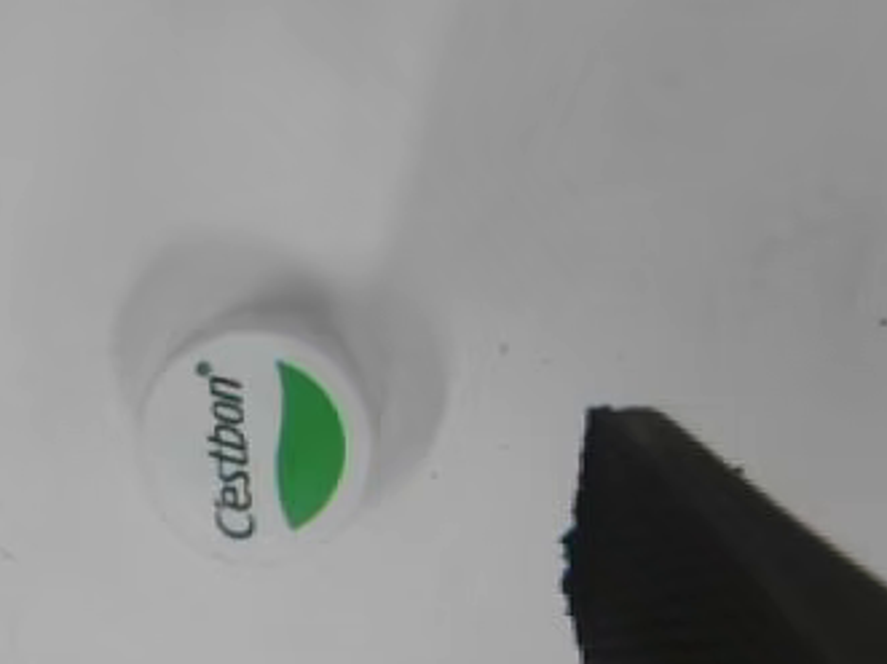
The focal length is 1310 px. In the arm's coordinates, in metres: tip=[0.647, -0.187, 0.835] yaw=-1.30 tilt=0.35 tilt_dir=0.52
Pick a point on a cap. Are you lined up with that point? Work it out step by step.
Cap: at (261, 437)
Spot straight below the gripper: (269, 415)
Error right in the picture ≈ -0.001 m
Error up in the picture ≈ -0.003 m
Picture right, in the arm's axes = (cos(yaw), sin(yaw)) = (cos(-1.30), sin(-1.30)) = (0.267, -0.964)
Picture up, in the arm's axes = (-sin(yaw), cos(yaw)) = (0.964, 0.267)
Move = error right × picture right + error up × picture up = -0.001 × (0.267, -0.964) + (-0.003) × (0.964, 0.267) = (-0.003, 0.000) m
Goal = tip + move = (0.647, -0.187) + (-0.003, 0.000) = (0.644, -0.187) m
Length of the move = √((-0.003)² + 0.000²) = 0.003 m
Lined up (within 0.02 m)? 0.003 < 0.02, so yes
